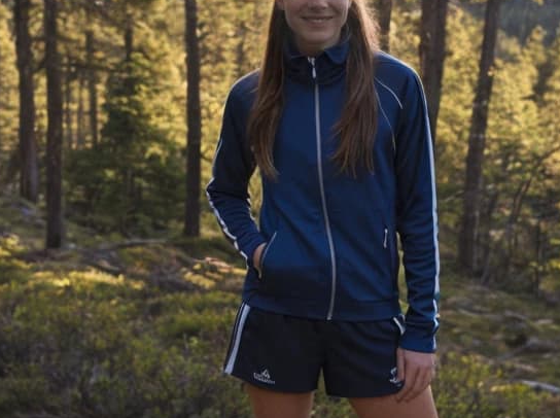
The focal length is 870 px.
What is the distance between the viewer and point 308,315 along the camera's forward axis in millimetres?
3234

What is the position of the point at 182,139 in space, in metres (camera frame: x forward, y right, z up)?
(36.63, -4.14, 2.93)

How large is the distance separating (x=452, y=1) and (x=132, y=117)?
1044 centimetres

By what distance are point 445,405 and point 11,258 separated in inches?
498

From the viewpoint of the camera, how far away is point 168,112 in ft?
109

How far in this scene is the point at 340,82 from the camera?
333 centimetres

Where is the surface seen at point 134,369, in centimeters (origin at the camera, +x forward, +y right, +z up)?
(710, -121, -133)

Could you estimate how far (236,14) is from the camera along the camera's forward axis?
127 feet

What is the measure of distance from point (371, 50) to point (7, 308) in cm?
772

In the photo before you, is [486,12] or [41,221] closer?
[486,12]

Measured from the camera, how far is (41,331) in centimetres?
854

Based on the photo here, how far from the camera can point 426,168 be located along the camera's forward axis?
3357mm

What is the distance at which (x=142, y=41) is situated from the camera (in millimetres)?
30152

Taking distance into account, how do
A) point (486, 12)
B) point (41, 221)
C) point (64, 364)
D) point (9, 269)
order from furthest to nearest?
1. point (41, 221)
2. point (486, 12)
3. point (9, 269)
4. point (64, 364)

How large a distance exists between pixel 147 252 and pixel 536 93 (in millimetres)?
38824

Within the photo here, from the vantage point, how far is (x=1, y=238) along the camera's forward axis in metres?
21.0

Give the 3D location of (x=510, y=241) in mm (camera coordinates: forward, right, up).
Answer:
(30233, 7582, -1118)

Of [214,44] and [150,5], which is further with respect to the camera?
[214,44]

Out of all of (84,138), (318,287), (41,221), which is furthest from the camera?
(84,138)

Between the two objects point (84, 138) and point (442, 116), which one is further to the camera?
point (84, 138)

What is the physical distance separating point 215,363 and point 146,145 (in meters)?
21.8

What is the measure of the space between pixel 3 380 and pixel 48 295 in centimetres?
325

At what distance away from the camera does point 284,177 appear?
10.9ft
